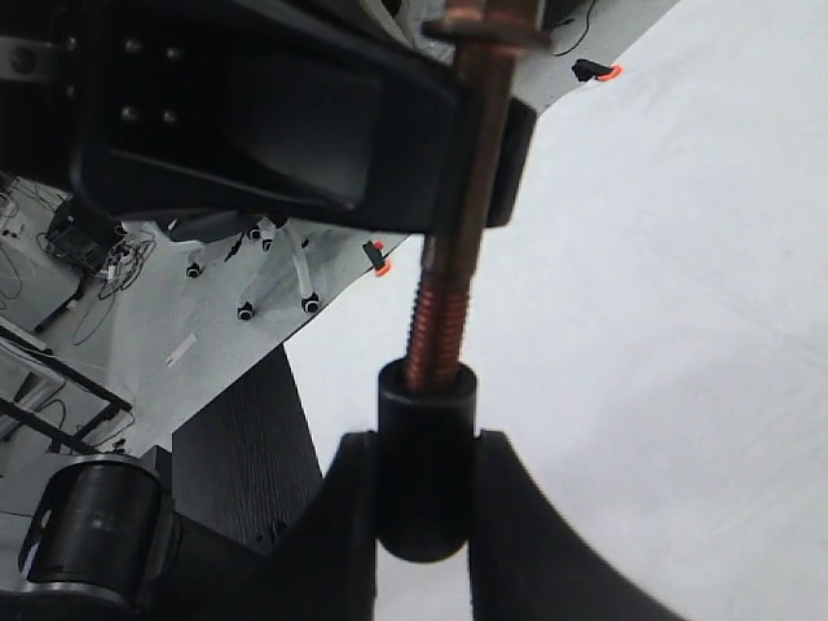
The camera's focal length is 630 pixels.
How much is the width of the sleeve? Around 1.6 cm
